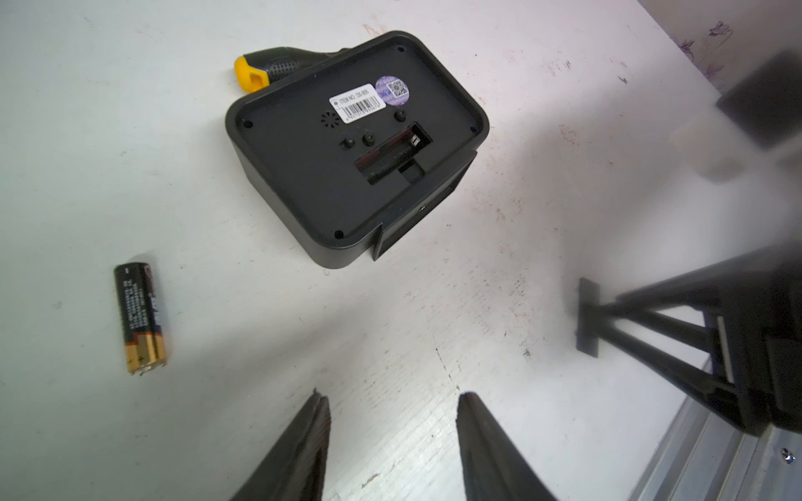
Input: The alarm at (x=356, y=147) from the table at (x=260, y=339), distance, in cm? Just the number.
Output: 11.5
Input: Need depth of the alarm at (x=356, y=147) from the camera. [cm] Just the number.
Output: 16.6
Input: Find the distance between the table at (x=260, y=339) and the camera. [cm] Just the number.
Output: 15.5
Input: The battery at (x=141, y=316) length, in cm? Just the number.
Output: 5.0
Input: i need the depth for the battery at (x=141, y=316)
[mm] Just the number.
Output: 134
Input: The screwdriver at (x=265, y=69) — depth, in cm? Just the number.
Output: 18.1
